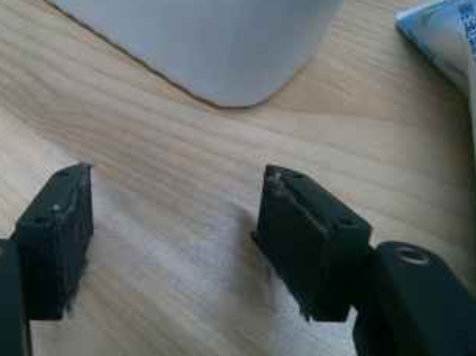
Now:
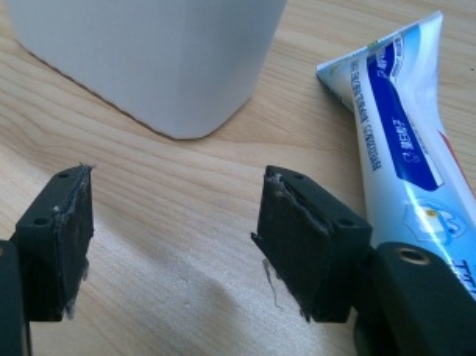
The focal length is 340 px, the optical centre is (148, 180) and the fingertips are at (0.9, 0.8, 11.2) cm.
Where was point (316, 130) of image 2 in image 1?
[397, 98]
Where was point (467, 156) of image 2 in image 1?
out of view
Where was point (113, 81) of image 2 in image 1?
[142, 38]
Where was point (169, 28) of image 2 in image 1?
out of view
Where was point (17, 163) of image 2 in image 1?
[23, 133]
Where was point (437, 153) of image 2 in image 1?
out of view
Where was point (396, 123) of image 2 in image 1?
out of view
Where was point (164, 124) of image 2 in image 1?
[206, 89]
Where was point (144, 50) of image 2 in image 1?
out of view
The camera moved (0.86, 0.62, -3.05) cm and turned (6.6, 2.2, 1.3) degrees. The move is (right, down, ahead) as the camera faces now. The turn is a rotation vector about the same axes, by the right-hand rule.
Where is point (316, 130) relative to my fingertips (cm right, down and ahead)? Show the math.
Same point in image 1: (397, 98)
Lens distortion: small
Corrected for the turn = (397, 98) rotated by (-6.6, -2.2, -1.3) degrees = (371, 135)
Parallax in x = 371 − 316 = 55 px
Pixels from centre = 371 − 148 = 223 px
Depth = (focal length × move right − pixels from centre × move ahead) / parallax = (340 × 0.86 − 223 × (-3.05)) / 55 = (292.4 − (-680.15)) / 55 = 972.55 / 55 = 17.7 cm
Right of the camera = (x − centre x) × depth / focal length = (316 − 148) × 17.7 / 340 = 8.7 cm
Down from the camera = (y − centre y) × depth / focal length = (130 − 180) × 17.7 / 340 = -2.6 cm
From the fingertips = (right, down, depth) − fingertips = (8.7, -2.6, 17.7) − (0.9, 0.8, 11.2) = (7.8, -3.4, 6.5) cm
Between the fingers? no
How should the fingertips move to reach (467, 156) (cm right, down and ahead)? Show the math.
Same point in image 1: out of view, so can't triangulate
Depth by eye ≈ 16.5 cm
Right of the camera = (x − centre x) × depth / focal length = (467 − 148) × 16.5 / 340 = 15.5 cm
Down from the camera = (y − centre y) × depth / focal length = (156 − 180) × 16.5 / 340 = -1.2 cm
From the fingertips = (right, down, depth) − fingertips = (15.5, -1.2, 16.5) − (0.9, 0.8, 11.2) = (14.6, -2.0, 5.3) cm
Between the fingers? no
